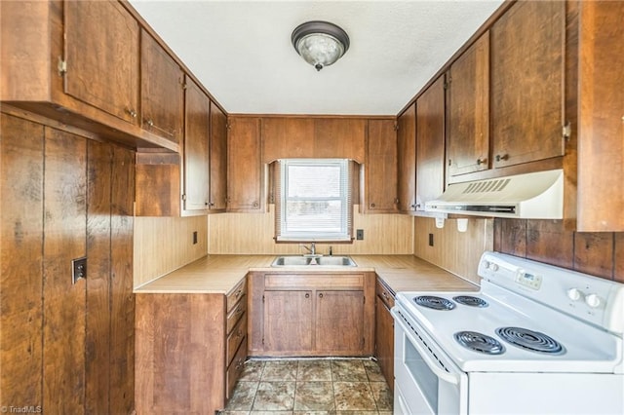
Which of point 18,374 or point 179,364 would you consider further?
point 179,364

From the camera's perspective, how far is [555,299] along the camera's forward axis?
1.28 m

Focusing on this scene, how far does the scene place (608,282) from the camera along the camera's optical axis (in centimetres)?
109

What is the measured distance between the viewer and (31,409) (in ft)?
3.83

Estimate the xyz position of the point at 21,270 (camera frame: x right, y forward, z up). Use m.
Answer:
(-1.14, 1.13, -0.25)

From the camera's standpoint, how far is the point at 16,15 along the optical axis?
3.00 ft

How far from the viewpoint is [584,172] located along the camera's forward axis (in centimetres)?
94

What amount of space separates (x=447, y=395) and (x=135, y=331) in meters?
1.85

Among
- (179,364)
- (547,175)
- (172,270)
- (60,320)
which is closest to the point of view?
(547,175)

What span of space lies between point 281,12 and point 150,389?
2.36m

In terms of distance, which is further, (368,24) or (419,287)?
(419,287)

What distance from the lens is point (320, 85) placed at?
2.18m

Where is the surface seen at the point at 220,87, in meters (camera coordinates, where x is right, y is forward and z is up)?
(-0.72, 2.27, 0.95)

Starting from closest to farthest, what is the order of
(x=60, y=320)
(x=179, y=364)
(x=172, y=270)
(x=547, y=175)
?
(x=547, y=175), (x=60, y=320), (x=179, y=364), (x=172, y=270)

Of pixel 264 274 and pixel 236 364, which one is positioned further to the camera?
pixel 264 274

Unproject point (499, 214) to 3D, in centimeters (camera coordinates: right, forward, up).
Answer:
(74, 113, -3)

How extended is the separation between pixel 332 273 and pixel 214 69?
1.89 metres

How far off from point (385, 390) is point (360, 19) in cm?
253

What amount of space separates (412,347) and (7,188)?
1932 mm

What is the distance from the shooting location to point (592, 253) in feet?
3.98

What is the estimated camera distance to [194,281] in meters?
2.13

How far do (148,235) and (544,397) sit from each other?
2.31m

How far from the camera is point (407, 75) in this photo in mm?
2025
